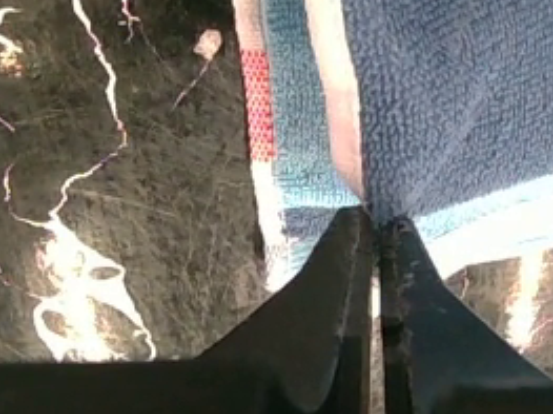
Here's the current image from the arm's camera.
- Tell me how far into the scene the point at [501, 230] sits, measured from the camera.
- It's 18.2 cm away.
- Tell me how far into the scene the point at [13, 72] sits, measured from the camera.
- It's 16.3 cm away.
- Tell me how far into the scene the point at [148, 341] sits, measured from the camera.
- It's 22.1 cm away.
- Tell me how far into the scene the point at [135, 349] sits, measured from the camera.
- It's 22.2 cm away.
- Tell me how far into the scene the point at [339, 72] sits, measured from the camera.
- It's 13.4 cm away.
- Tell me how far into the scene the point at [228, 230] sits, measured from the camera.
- It's 20.0 cm away.
